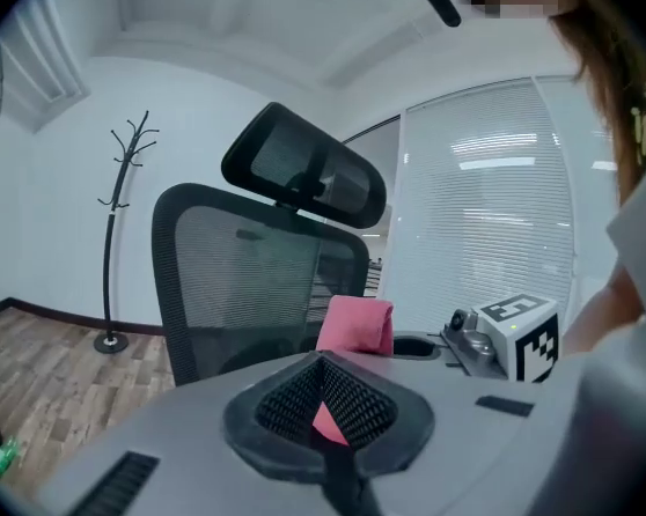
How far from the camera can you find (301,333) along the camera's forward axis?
367mm

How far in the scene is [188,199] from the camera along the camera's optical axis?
24.6cm

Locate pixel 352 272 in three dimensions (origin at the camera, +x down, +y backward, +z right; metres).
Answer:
(0.042, -0.500, 0.086)

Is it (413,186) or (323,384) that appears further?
(413,186)

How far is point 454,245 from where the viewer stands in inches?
35.88

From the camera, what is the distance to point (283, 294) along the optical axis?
1.171 ft

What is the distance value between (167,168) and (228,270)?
1484mm

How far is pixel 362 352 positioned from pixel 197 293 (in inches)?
10.55

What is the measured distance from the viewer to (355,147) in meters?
1.775

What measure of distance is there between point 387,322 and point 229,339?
10.64 inches

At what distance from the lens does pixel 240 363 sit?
26.8cm

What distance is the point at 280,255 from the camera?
37.1cm

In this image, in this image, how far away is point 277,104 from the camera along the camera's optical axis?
232mm

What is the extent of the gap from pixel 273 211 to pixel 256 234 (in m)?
0.071

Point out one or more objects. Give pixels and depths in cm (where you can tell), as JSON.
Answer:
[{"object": "coat stand", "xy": [109, 252]}, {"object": "folded pink cloth", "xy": [358, 324], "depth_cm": 14.6}]

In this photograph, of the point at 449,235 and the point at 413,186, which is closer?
the point at 449,235

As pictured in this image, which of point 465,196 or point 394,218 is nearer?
point 465,196

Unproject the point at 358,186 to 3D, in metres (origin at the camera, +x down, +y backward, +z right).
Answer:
(-0.168, -0.393, 0.084)
